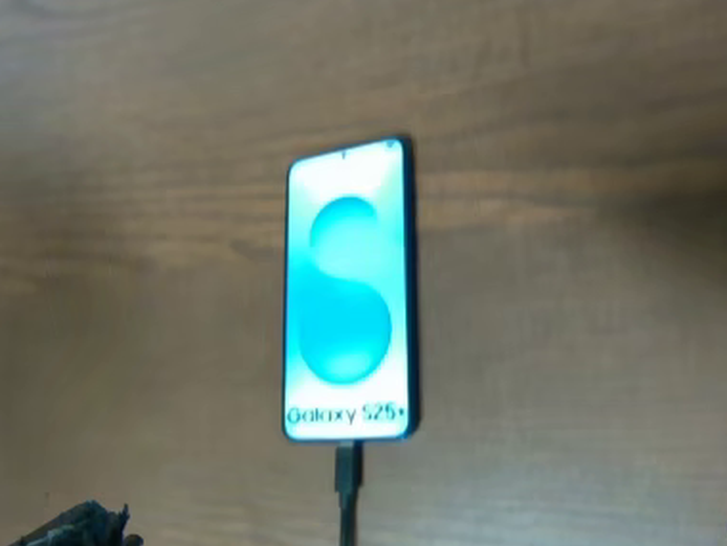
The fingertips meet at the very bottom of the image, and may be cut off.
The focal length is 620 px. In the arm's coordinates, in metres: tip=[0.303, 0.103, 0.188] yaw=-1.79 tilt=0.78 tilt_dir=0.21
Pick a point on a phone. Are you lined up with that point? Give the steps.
Phone: pixel (349, 227)
Where the gripper would land, going straight down: (578, 503)
Error right in the image ≈ -0.109 m
Error up in the image ≈ 0.140 m
Image right, in the arm's axes = (cos(yaw), sin(yaw)) = (cos(-1.79), sin(-1.79)) = (-0.217, -0.976)
Image up, in the arm's axes = (-sin(yaw), cos(yaw)) = (0.976, -0.217)
Move = error right × image right + error up × image up = -0.109 × (-0.217, -0.976) + 0.140 × (0.976, -0.217) = (0.160, 0.076) m
Target = tip + move = (0.303, 0.103) + (0.160, 0.076) = (0.463, 0.179) m
Length of the move = √(0.160² + 0.076²) = 0.177 m
Lined up (within 0.02 m)? 0.177 ≥ 0.02, so no
